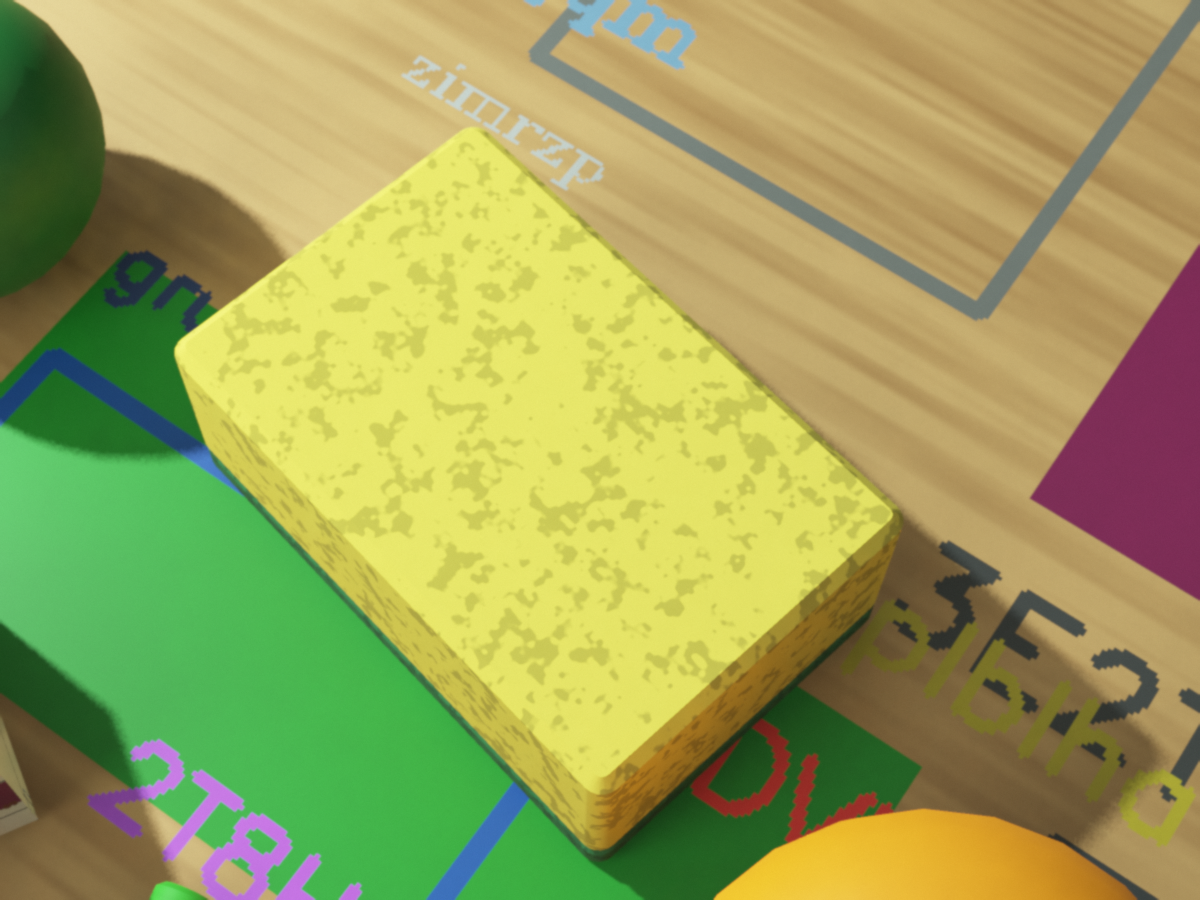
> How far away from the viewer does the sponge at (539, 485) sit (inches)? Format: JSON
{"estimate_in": 12.3}
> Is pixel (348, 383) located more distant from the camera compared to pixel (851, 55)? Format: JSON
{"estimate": false}
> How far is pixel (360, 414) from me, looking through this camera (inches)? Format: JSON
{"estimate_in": 12.5}
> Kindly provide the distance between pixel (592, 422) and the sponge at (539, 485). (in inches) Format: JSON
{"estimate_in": 0.5}
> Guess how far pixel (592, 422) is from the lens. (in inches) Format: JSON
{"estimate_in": 12.5}
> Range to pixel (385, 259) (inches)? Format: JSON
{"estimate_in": 13.0}
